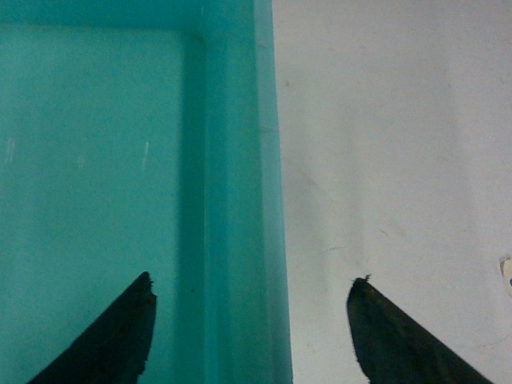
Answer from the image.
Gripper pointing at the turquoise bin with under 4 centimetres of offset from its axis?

No

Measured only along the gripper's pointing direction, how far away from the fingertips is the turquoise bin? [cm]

9.9 centimetres

